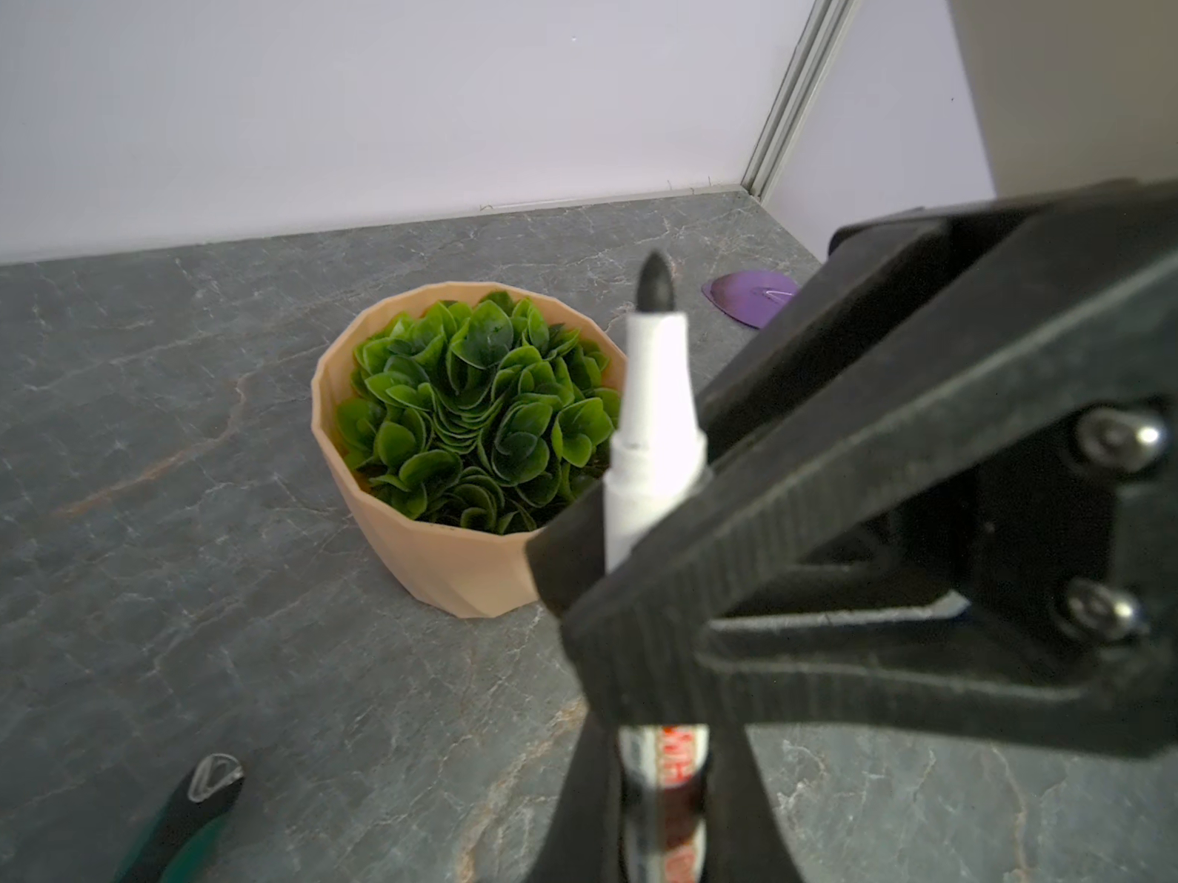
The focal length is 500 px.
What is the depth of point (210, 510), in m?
0.270
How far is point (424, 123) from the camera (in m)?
0.433
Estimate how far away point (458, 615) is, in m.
0.268
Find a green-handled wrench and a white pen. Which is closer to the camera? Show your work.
Green-handled wrench: at (164, 862), depth ≈ 18.4 cm
White pen: at (659, 439), depth ≈ 5.7 cm
Depths: 5.7 < 18.4
Closer: white pen
